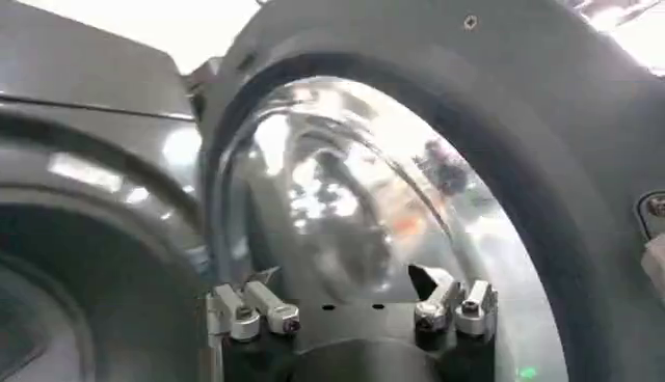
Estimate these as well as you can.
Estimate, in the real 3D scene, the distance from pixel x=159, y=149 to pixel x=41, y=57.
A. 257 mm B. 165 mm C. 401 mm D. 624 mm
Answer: B. 165 mm
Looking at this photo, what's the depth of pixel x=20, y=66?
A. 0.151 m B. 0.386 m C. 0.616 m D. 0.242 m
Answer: B. 0.386 m
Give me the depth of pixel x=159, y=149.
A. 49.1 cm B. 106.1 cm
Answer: A. 49.1 cm
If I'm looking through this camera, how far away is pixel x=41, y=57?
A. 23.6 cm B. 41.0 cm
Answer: B. 41.0 cm
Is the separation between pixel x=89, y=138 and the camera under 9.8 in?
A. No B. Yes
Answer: A. No
